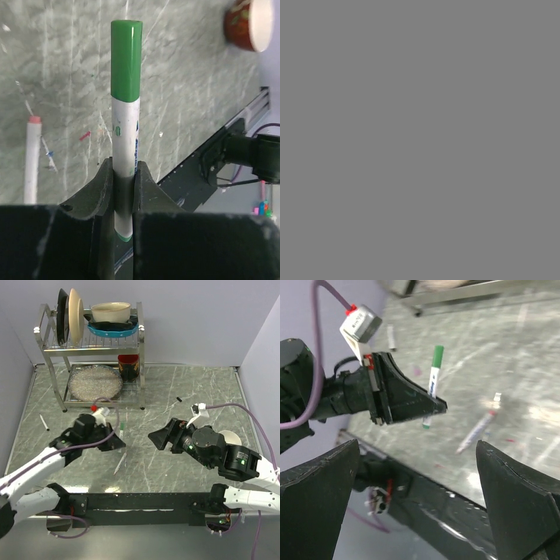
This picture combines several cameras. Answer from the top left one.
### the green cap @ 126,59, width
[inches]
0.4 in.

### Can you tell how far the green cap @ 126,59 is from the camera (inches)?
3.4 in.

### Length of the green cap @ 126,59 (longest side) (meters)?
0.030 m.

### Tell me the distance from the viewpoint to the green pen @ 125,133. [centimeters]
10.2 cm.

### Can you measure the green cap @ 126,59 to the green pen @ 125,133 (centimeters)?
3.1 cm.

